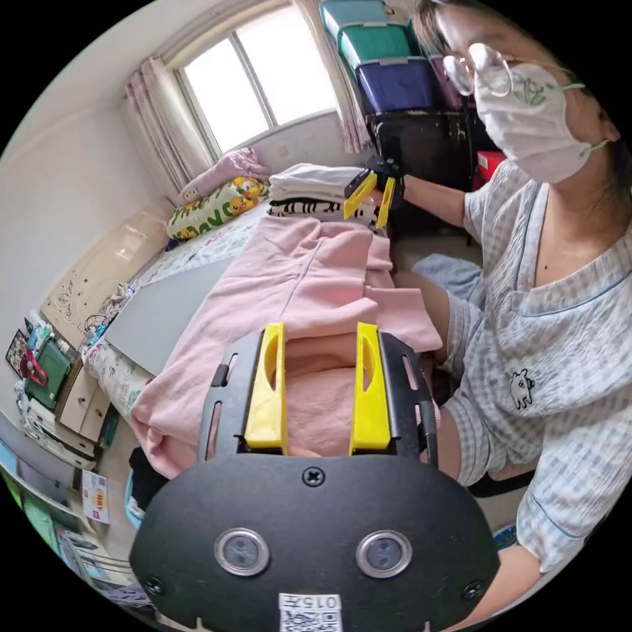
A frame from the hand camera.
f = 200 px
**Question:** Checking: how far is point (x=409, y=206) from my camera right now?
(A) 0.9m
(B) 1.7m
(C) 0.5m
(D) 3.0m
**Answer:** B

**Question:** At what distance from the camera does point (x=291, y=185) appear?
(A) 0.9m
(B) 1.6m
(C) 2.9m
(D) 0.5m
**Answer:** A

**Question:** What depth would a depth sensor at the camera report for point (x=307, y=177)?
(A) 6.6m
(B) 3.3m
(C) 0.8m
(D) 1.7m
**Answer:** C

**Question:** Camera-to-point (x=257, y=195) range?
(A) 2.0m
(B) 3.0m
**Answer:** A

